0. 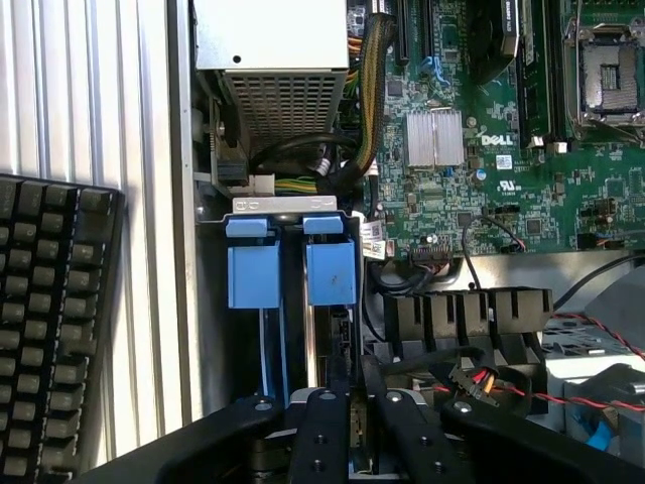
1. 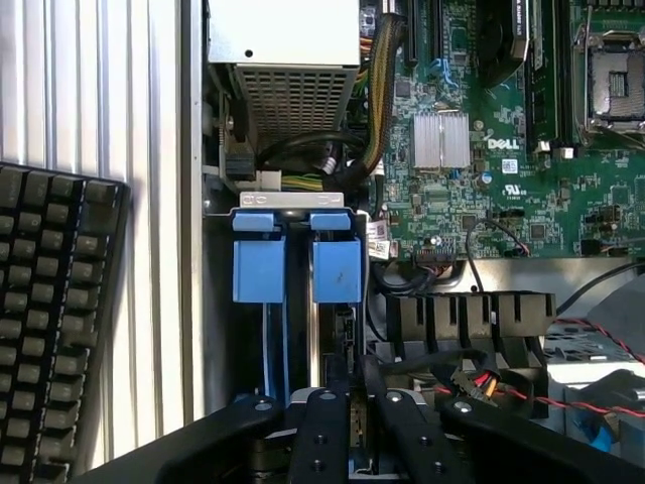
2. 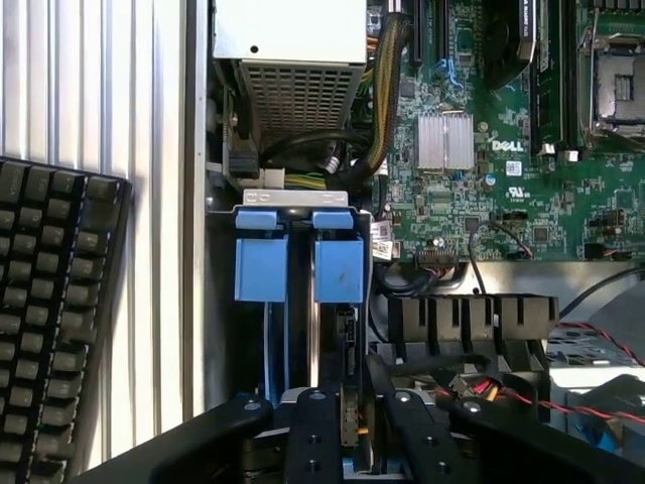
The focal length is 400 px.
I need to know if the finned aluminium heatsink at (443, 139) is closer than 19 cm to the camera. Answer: nope
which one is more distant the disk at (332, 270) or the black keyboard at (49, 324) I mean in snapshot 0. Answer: The farther one is the black keyboard.
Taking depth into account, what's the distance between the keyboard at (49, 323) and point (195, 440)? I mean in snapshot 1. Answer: About 26.0 cm, straight-line.
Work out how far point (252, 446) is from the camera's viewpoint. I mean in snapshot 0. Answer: Estimated at 9.9 cm.
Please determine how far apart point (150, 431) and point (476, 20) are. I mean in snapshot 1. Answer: Close to 42.2 cm.
